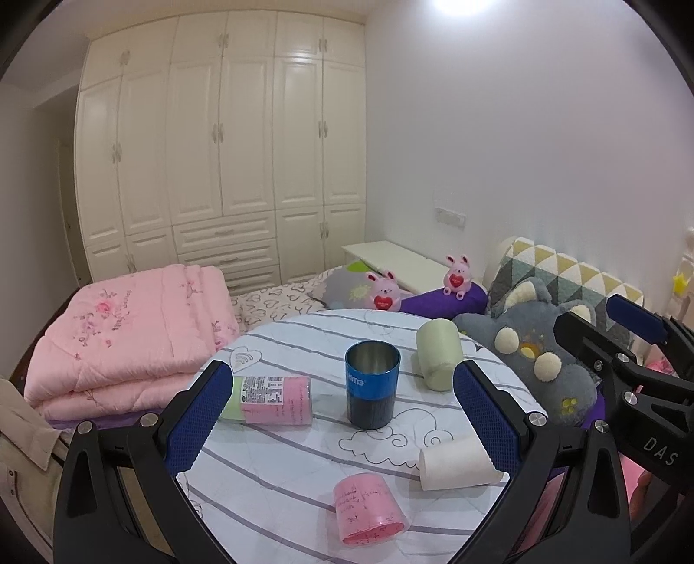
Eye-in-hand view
Operator: How long would a straight line from the surface at <221, 109> to the surface at <306, 82> be?
a. 0.31 m
b. 1.45 m
c. 3.13 m
d. 0.67 m
Robot: d
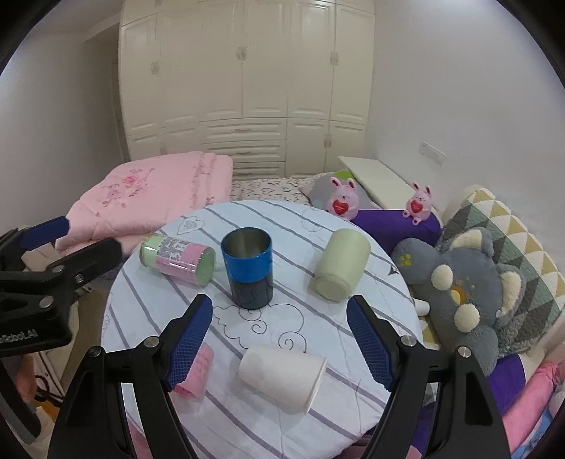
Operator: How long would a straight line from the surface at <264, 135> to the surface at <321, 121> be?
a. 0.82 m
b. 0.54 m
Robot: b
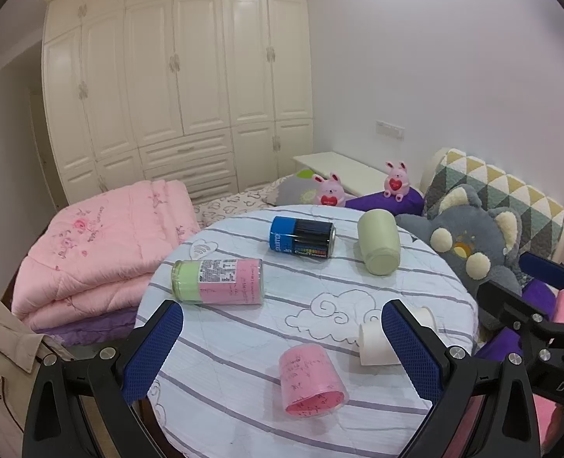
Operator: How long would a straight line from the surface at <242, 156> to the surface at <395, 116> be?
a. 1.29 m
b. 0.37 m
c. 2.42 m
d. 0.69 m
Robot: a
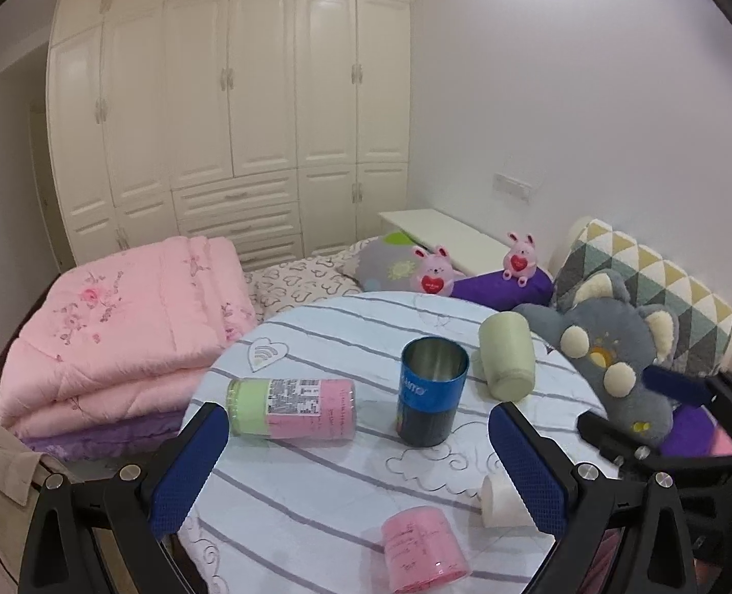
Operator: How long would a straight line from the surface at <212, 140> to the surface at <393, 441> be?
a. 0.84 m
b. 4.04 m
c. 1.84 m
d. 8.88 m
Robot: c
